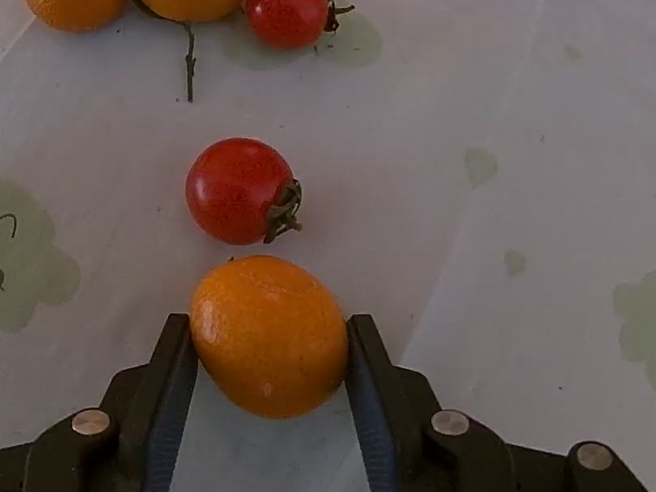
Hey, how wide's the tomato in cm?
approximately 2.7 centimeters
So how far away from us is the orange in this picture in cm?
approximately 10.0 centimeters
